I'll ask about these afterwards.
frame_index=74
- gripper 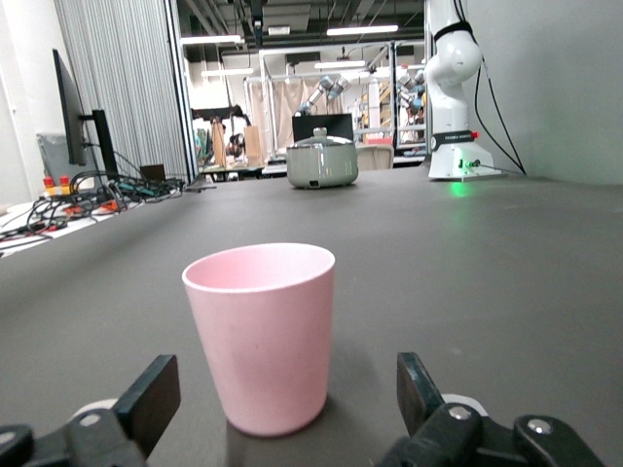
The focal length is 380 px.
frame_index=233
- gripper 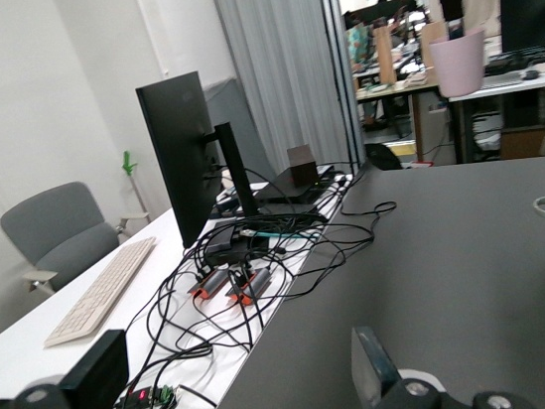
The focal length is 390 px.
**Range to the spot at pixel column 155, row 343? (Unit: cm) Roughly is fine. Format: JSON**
{"result_cm": 75}

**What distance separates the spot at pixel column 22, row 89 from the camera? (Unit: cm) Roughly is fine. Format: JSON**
{"result_cm": 208}

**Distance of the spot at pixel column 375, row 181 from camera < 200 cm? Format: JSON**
{"result": true}

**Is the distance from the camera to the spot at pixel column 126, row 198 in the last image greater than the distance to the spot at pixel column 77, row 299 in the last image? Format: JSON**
{"result": true}

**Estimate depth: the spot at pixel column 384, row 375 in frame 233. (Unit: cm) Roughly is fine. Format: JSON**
{"result_cm": 12}

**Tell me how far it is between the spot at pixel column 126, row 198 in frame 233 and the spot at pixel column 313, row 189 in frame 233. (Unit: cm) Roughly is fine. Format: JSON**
{"result_cm": 183}

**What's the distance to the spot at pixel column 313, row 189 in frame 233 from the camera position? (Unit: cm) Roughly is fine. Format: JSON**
{"result_cm": 120}

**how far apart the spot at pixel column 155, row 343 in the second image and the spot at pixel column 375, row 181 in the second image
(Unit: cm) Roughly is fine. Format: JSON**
{"result_cm": 81}

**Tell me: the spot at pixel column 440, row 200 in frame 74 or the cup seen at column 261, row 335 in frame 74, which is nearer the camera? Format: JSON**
{"result": "cup seen at column 261, row 335 in frame 74"}

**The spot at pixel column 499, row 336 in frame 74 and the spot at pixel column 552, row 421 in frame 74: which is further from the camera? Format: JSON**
{"result": "spot at pixel column 499, row 336 in frame 74"}

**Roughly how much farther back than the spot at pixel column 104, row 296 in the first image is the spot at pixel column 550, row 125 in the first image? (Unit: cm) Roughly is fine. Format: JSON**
{"result_cm": 62}

